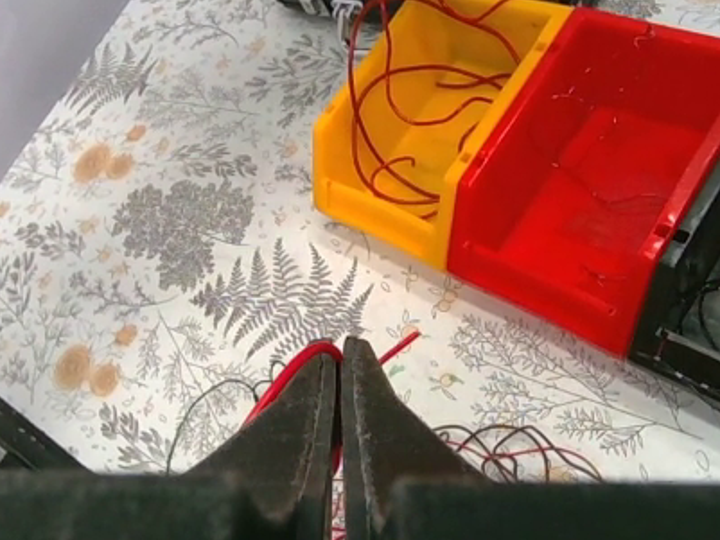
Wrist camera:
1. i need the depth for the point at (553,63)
Its depth is about 42.9 centimetres.
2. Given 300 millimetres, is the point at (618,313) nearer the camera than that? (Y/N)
N.
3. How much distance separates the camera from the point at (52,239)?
It's 66.9 centimetres away.
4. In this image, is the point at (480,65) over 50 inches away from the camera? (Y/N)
N.
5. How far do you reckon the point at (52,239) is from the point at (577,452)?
The distance is about 51.4 centimetres.
